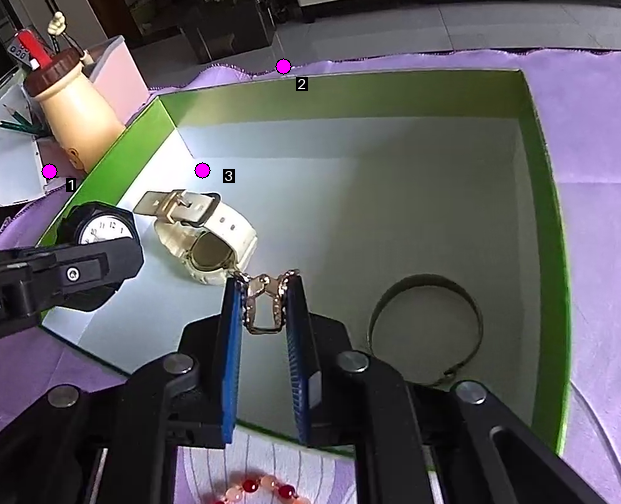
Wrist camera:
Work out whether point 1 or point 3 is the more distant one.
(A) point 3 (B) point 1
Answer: (B) point 1
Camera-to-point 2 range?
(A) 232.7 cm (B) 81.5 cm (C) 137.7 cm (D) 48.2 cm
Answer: (C) 137.7 cm
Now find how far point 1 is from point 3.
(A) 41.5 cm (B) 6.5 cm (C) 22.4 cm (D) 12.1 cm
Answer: (C) 22.4 cm
